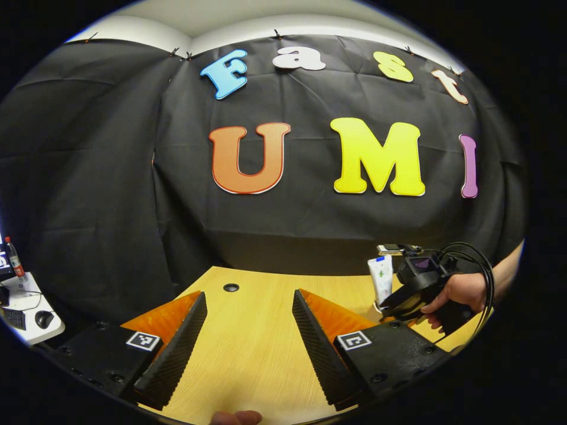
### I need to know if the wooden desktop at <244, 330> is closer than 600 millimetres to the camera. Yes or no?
yes

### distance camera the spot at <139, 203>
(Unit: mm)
Approximately 504 millimetres.

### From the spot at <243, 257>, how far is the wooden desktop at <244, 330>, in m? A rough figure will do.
0.33 metres

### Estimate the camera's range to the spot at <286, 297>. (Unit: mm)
I'd say 475 millimetres.

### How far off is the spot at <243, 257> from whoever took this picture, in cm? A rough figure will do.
It's 64 centimetres away.

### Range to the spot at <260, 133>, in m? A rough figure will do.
It's roughly 0.63 metres from the lens.

